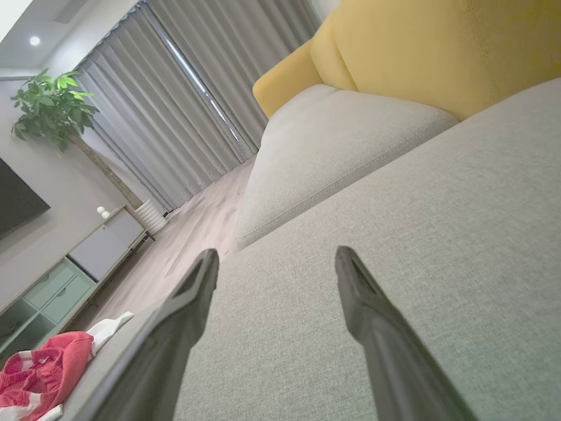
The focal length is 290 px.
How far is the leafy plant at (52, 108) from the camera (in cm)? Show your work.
Actual size: about 76.8 cm
Opposite edges: (18, 137), (78, 88)
Apparent size = sqrt((78 - 18)^2 + (137 - 88)^2) = 77 px
Distance = focal length * actual size / apparent size = 290 * 76.8 / 77 = 289.2 cm
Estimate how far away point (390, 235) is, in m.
0.28
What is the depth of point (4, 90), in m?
2.81
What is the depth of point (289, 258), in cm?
35.6
